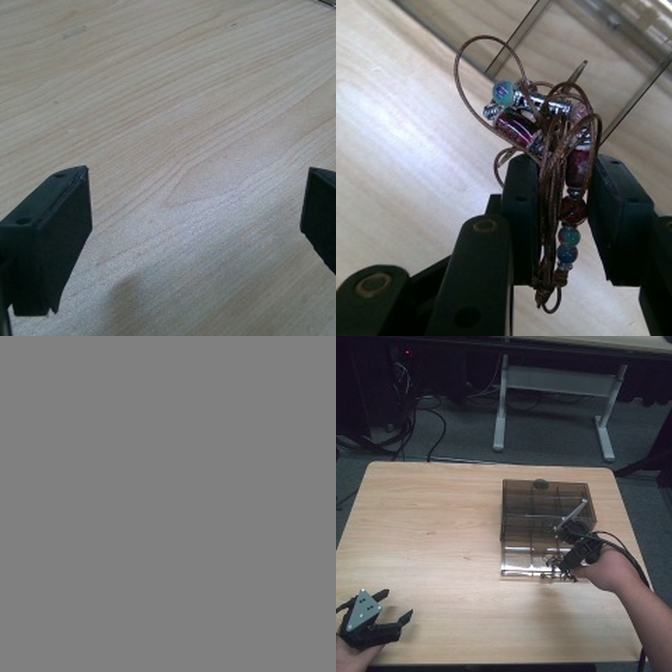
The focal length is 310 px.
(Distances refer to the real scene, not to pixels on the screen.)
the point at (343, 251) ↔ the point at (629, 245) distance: 19.8 cm
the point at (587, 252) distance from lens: 18.4 cm
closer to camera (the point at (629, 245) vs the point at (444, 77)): the point at (629, 245)
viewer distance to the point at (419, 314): 6.2 cm
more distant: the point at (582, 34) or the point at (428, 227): the point at (428, 227)
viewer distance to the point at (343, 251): 21.2 cm
